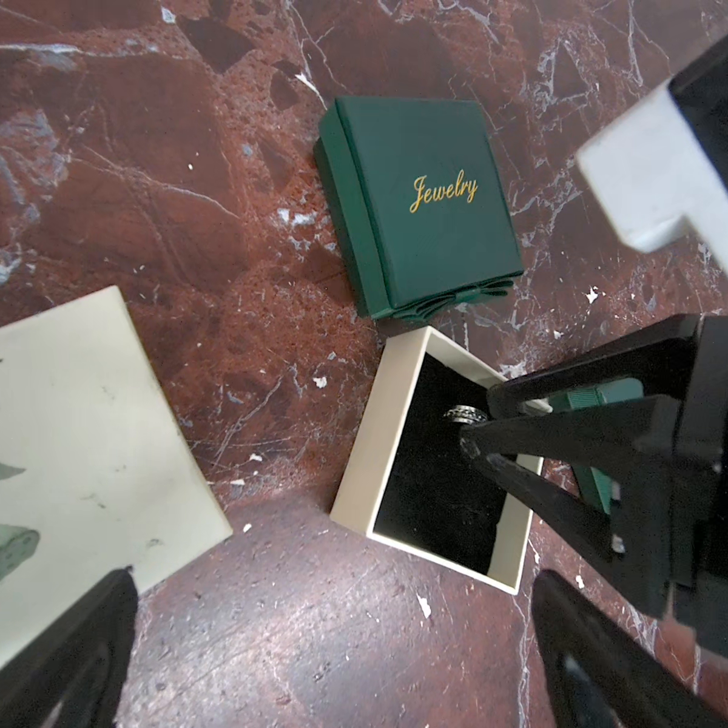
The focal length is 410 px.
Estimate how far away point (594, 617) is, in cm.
7.6
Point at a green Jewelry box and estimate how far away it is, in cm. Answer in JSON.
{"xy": [403, 153], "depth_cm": 17.7}
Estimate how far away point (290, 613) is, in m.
0.168
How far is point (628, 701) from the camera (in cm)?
6.5
